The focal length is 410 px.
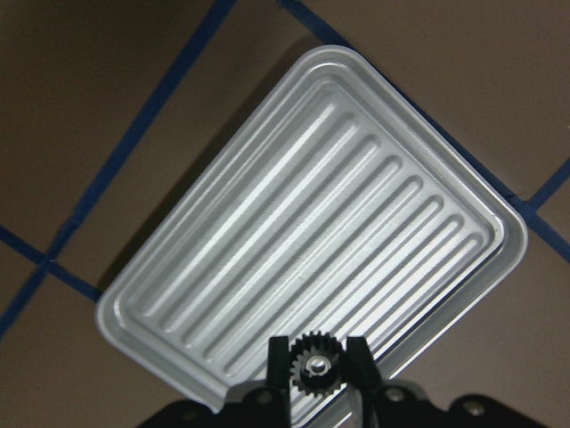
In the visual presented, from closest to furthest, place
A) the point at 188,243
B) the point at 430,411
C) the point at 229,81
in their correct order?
1. the point at 430,411
2. the point at 229,81
3. the point at 188,243

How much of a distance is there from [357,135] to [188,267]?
147 mm

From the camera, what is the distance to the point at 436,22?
248 millimetres

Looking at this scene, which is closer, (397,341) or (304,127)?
(304,127)

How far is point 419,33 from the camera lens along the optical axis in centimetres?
24.9

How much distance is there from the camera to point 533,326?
11.91 inches

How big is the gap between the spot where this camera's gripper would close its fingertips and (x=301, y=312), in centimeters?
13.9

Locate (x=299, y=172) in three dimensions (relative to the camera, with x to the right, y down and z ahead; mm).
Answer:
(6, -25, 270)

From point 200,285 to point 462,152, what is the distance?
20.0cm

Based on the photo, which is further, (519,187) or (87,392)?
(87,392)

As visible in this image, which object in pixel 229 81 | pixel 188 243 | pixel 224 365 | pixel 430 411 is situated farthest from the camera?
pixel 224 365

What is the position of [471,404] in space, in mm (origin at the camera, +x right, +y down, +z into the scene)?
(47, 50, 106)

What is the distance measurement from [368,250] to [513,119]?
0.12 meters

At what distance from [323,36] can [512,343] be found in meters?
0.26

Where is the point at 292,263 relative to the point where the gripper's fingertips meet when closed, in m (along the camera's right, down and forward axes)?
(-0.009, -0.024, 0.128)

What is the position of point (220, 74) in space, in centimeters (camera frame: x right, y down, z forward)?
(-4.3, -8.5, 25.5)

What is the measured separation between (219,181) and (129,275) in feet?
0.30

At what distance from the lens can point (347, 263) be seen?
0.29 meters

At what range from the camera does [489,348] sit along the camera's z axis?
30.7cm

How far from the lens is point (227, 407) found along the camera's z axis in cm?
11.3

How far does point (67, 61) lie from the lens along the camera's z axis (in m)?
0.25

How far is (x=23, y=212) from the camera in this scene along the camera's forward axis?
280 millimetres

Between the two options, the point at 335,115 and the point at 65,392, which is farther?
the point at 65,392

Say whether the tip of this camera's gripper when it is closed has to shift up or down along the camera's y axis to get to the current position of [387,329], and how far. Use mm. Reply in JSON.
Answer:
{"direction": "down", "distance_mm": 27}

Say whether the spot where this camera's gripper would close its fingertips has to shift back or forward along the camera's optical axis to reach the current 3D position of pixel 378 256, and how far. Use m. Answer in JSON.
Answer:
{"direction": "forward", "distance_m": 0.127}

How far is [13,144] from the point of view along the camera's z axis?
0.876 ft

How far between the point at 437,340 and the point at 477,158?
13.5 cm
